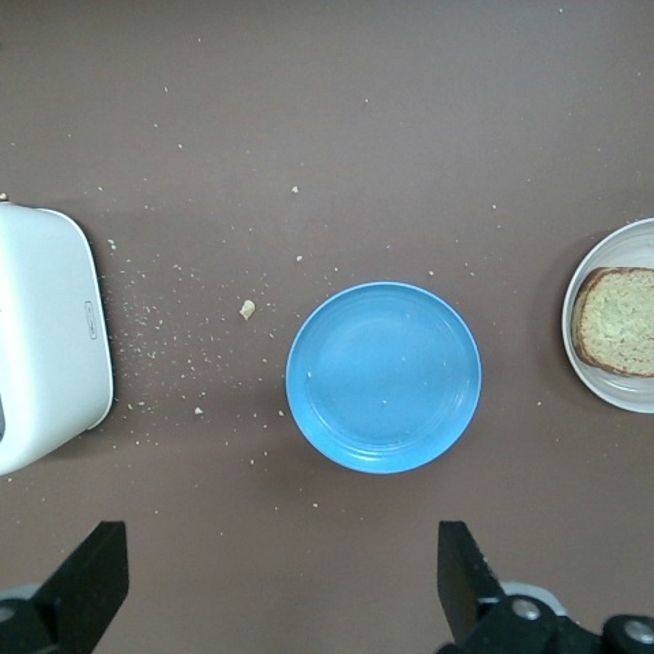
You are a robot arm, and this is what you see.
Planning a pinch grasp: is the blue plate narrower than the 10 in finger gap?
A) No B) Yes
B)
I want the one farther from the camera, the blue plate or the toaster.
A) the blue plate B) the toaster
A)
